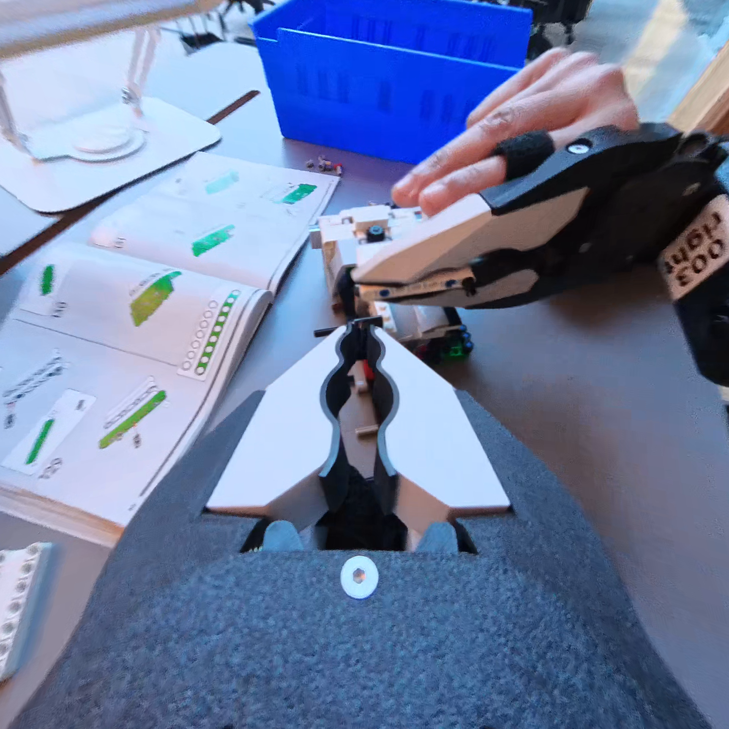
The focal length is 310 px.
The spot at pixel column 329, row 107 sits 350 mm from the camera.
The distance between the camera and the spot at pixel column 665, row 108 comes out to 2316 mm.
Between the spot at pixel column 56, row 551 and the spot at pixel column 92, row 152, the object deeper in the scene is the spot at pixel column 92, row 152.
